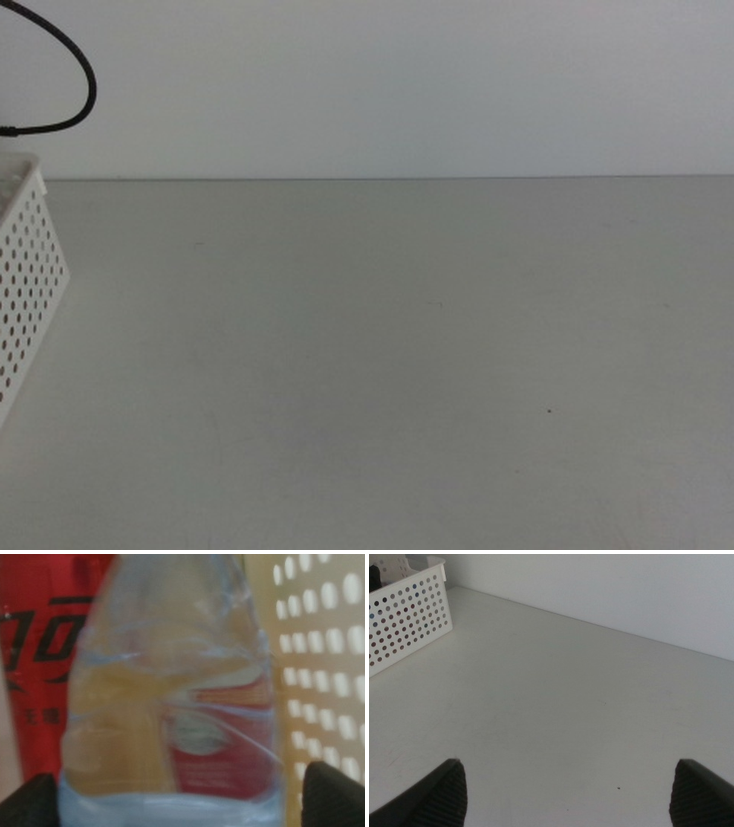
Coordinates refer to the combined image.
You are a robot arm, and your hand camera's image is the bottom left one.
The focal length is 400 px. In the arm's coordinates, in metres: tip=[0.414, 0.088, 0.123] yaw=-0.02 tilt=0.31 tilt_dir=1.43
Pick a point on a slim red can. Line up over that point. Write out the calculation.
Slim red can: pixel (51, 634)
Where the gripper would land: (184, 799)
Gap right in the picture ≈ -0.045 m
Gap up in the picture ≈ 0.053 m
Picture right, in the arm's axes = (cos(yaw), sin(yaw)) = (cos(-0.02), sin(-0.02)) = (1.000, -0.020)
Picture up, in the arm's axes = (-sin(yaw), cos(yaw)) = (0.020, 1.000)
Move = gap right × picture right + gap up × picture up = -0.045 × (1.000, -0.020) + 0.053 × (0.020, 1.000) = (-0.044, 0.054) m
New position = tip + move = (0.414, 0.088) + (-0.044, 0.054) = (0.370, 0.142) m
Length of the move = √((-0.044)² + 0.054²) = 0.070 m
Lined up before the move (within 0.02 m)? 0.070 ≥ 0.02, so no
